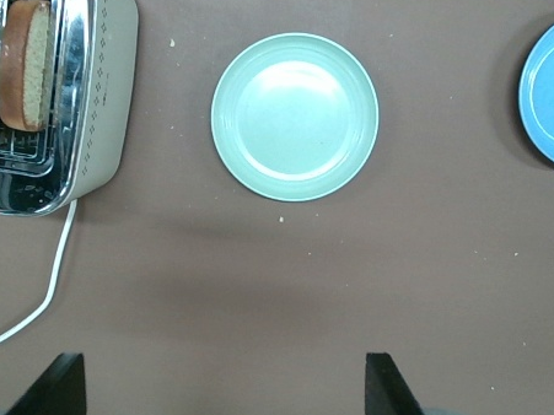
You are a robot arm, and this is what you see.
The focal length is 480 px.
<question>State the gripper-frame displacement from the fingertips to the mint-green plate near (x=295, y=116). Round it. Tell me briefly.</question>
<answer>About 6 centimeters right, 11 centimeters up and 43 centimeters forward.</answer>
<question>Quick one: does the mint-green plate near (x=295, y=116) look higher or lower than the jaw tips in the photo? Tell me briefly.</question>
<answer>The mint-green plate near (x=295, y=116) is higher in the photo.</answer>
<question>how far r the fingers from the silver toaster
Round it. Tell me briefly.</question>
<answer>Something like 36 centimeters.</answer>
